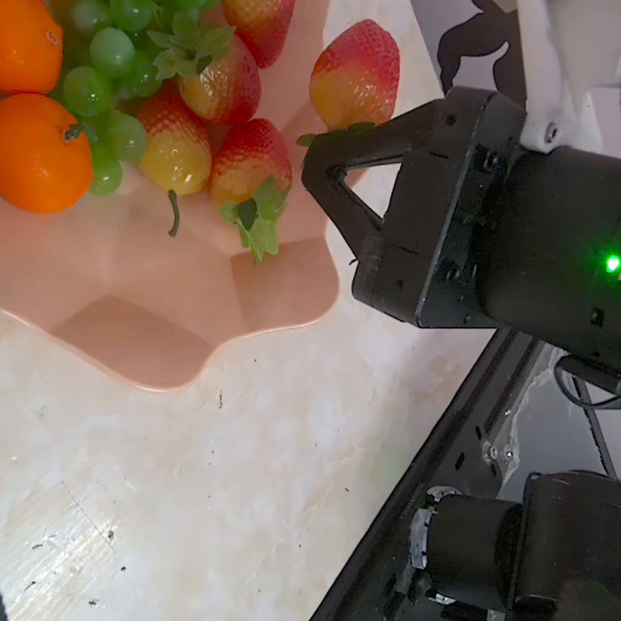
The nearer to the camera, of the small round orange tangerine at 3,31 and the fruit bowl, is the small round orange tangerine.
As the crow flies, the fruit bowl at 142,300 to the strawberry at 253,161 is 3 inches.
